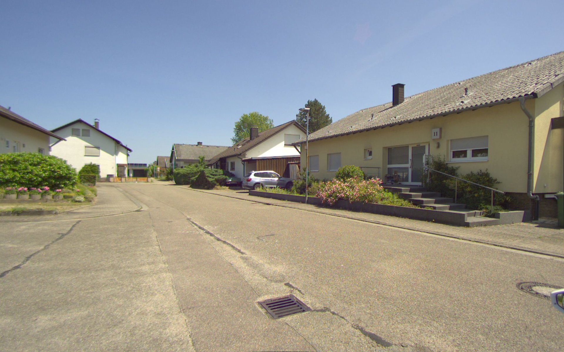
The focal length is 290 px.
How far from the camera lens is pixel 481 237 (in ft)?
23.1

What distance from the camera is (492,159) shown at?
36.4 feet

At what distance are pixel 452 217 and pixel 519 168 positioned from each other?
3713mm

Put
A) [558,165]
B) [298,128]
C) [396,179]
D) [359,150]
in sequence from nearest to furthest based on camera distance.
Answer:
[558,165] < [396,179] < [359,150] < [298,128]

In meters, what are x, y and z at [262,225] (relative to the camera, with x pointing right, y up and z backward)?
(-0.63, -1.30, -8.29)

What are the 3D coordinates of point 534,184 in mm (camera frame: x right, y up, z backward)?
(8475, -195, -9804)

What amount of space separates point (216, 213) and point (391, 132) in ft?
33.8

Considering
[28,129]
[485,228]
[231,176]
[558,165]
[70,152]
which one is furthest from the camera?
[70,152]

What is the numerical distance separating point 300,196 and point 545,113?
10.5m

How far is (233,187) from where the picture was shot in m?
26.0

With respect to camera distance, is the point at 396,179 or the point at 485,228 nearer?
the point at 485,228

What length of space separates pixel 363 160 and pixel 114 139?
46.1 meters

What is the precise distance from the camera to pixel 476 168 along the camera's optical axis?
11.6 metres

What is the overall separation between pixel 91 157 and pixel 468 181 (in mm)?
51688

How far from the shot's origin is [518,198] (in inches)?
411

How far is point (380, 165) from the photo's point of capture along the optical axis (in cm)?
1627

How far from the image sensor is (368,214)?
423 inches

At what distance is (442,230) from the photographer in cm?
782

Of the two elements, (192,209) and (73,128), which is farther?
(73,128)

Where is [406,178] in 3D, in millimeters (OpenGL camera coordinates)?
(6338, -32, -14981)

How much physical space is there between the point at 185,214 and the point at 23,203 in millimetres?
5630

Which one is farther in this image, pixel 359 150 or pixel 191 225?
pixel 359 150

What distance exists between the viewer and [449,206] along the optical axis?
10263mm
